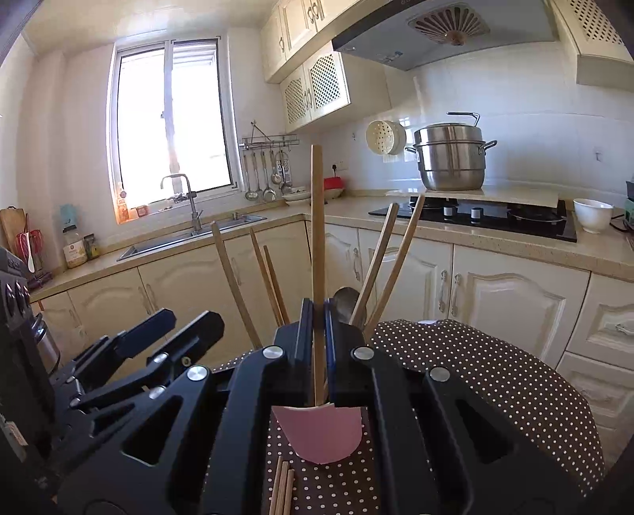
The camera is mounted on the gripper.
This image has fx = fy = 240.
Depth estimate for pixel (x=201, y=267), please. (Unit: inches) Somewhere near 40.4 in.
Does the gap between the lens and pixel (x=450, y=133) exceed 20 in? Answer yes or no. Yes.
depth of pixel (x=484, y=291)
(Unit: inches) Somewhere near 21.4 in.
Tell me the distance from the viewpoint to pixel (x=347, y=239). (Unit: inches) 40.3 in.
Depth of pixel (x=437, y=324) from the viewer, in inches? It's about 14.7 in away.
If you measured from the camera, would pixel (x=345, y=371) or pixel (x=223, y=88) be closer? I'd say pixel (x=345, y=371).
